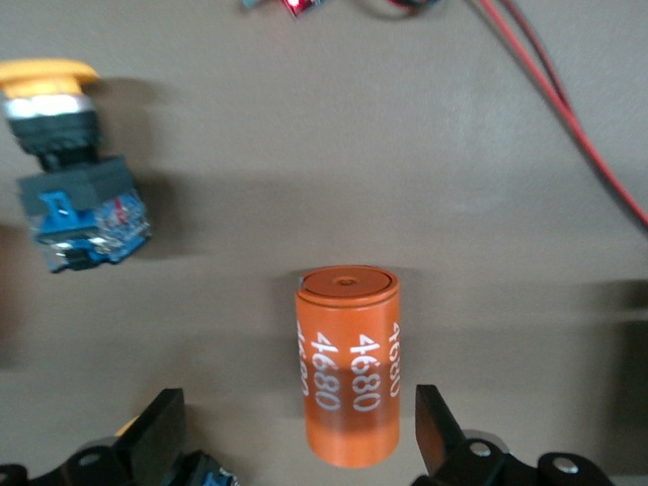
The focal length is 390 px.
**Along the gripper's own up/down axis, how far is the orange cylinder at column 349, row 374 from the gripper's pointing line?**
up 1.2 cm

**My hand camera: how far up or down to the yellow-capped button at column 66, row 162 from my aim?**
up 9.6 cm

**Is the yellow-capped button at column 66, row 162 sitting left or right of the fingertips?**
left

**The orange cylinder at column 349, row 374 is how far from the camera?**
15.6 cm

